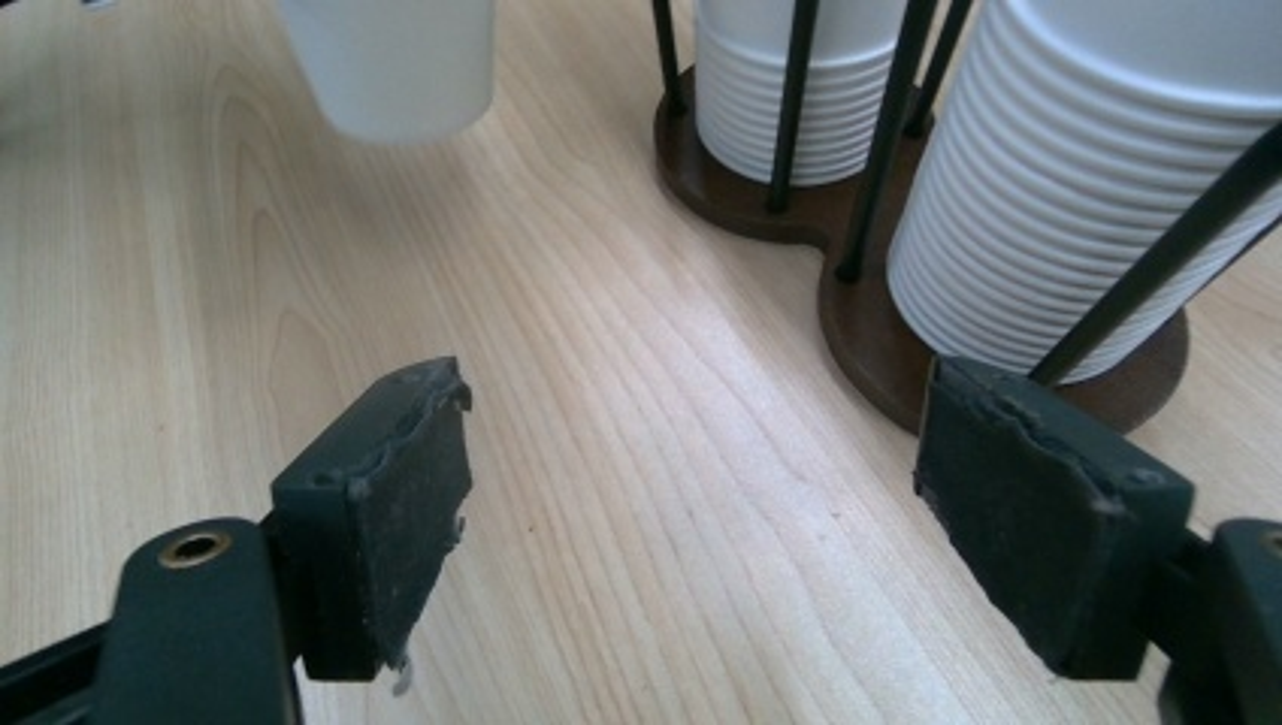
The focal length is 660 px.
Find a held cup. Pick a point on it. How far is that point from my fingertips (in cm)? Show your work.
Where the fingertips would meet: at (691, 400), depth ≈ 11.2 cm
Held cup: at (391, 58), depth ≈ 17.9 cm
Ahead = object depth − fingertip depth = 17.9 − 11.2 = 6.7 cm
Right of the fingertips ≈ -7.7 cm
Down from the fingertips ≈ -9.0 cm
Distance = √(ahead² + right² + down²) = √(6.7² + (-7.7)² + (-9.0)²) = 13.6 cm
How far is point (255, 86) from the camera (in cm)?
31.9
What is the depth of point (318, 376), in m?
0.228
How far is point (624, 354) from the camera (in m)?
0.221
